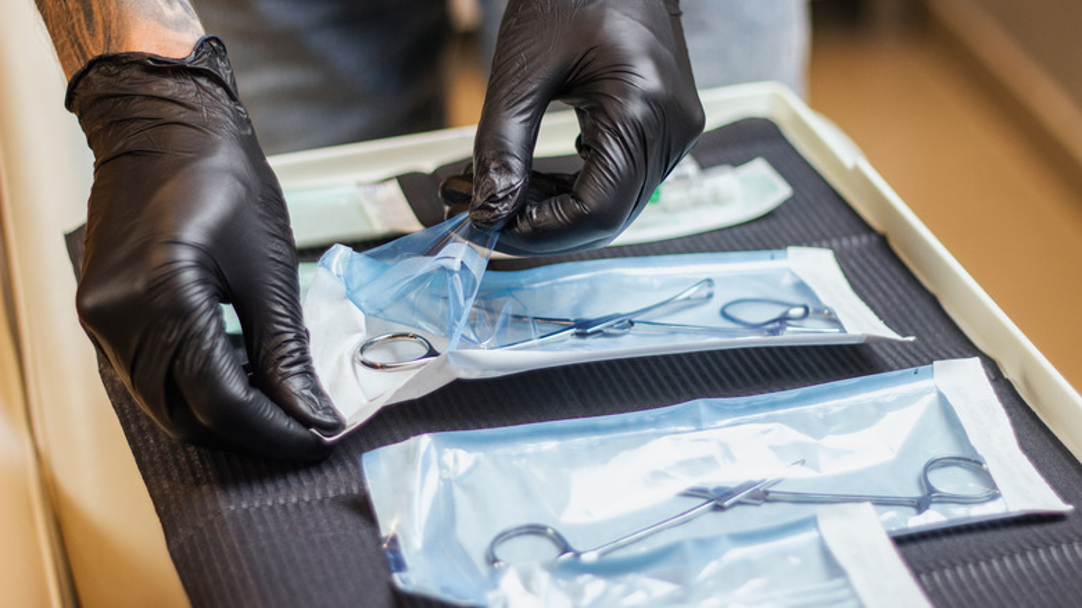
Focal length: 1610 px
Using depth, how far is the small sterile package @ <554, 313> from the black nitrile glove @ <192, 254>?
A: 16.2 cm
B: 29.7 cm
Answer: A
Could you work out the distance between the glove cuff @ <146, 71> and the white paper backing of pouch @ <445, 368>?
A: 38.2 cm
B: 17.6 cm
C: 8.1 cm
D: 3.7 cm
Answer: B
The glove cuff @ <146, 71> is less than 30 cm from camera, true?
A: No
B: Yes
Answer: A
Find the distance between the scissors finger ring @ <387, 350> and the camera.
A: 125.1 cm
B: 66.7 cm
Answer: B
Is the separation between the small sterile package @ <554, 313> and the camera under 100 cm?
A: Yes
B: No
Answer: A
